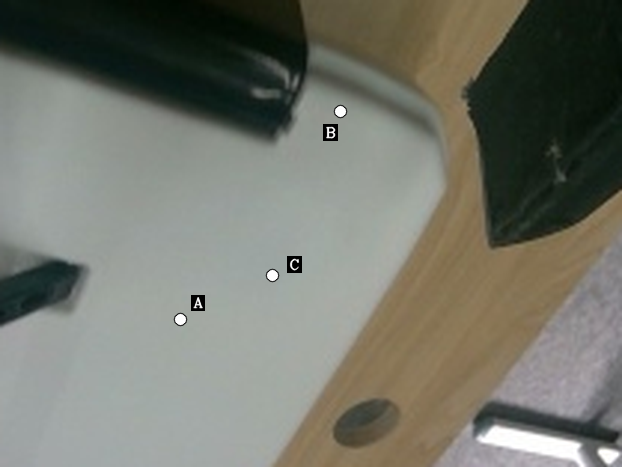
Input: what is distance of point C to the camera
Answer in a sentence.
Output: Along the camera's viewing axis, point C is 171 mm out.
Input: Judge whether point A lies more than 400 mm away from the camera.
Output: no
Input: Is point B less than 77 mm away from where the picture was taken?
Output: no
